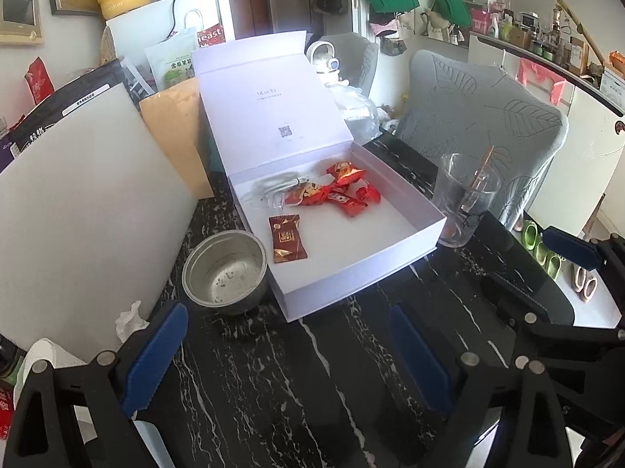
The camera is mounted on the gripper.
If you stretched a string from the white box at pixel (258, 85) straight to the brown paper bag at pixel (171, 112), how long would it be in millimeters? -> The Euclidean distance from the white box at pixel (258, 85) to the brown paper bag at pixel (171, 112) measures 175 mm.
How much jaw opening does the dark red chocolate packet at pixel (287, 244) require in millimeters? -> The width across the dark red chocolate packet at pixel (287, 244) works out to 35 mm.
